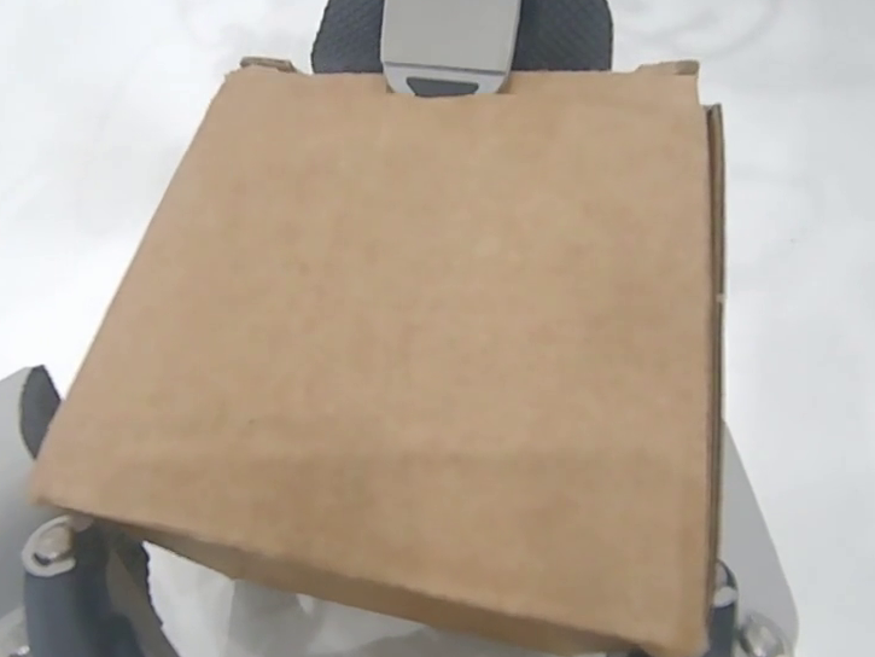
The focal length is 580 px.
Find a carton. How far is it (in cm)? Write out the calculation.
Position in the image: (424, 315)
Opposite edges: (104, 317), (721, 367)
Size in the image = sqrt((721 - 104)^2 + (367 - 317)^2) = 619 px
Physical size: about 8.7 cm
Depth = focal length * physical size / size in the image = 580 * 8.7 / 619 = 8.2 cm
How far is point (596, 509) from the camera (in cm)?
6.9
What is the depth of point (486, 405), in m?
0.07
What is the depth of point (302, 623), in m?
0.14
